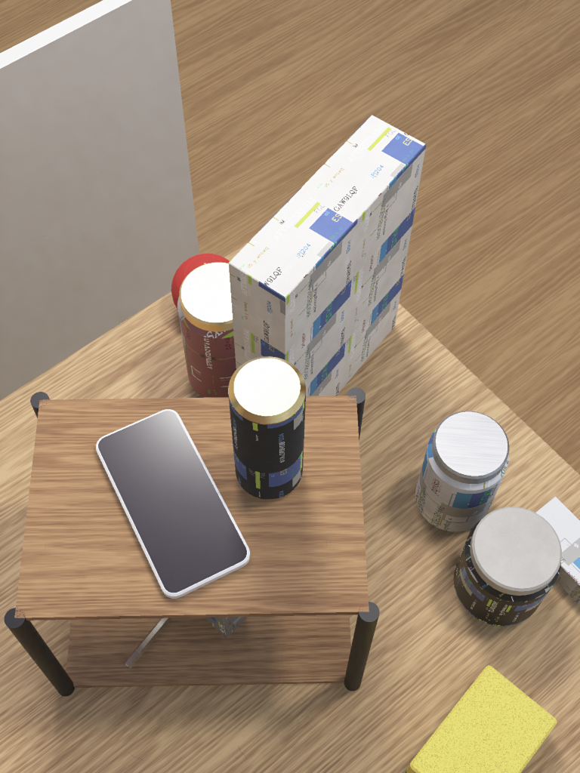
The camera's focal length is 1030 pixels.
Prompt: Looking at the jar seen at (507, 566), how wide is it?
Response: About 83 mm, judging by the image.

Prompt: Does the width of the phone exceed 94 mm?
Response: No

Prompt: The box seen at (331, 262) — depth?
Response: I'd estimate 851 mm.

